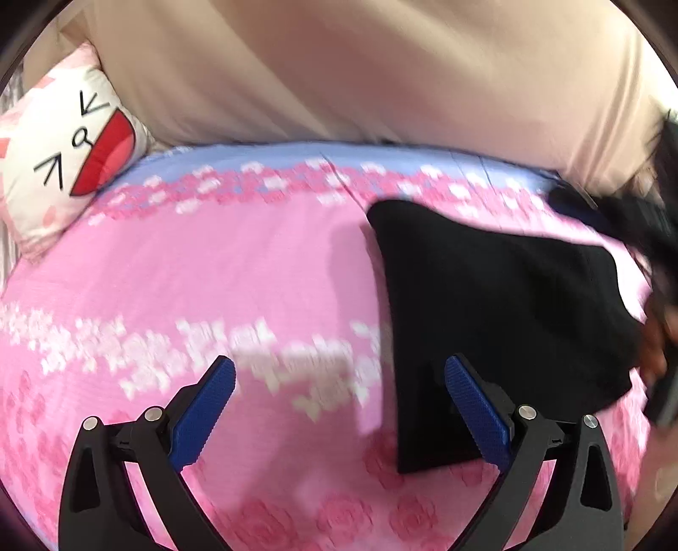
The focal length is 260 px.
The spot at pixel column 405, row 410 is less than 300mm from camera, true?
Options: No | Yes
Yes
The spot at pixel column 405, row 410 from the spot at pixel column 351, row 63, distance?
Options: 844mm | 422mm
422mm
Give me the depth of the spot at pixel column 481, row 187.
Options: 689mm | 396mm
396mm
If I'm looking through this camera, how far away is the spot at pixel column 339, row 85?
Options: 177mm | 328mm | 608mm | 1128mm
328mm
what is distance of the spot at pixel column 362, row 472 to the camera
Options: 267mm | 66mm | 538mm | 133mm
133mm
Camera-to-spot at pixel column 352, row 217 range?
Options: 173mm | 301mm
301mm
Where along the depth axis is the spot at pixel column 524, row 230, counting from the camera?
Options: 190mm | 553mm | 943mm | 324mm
324mm
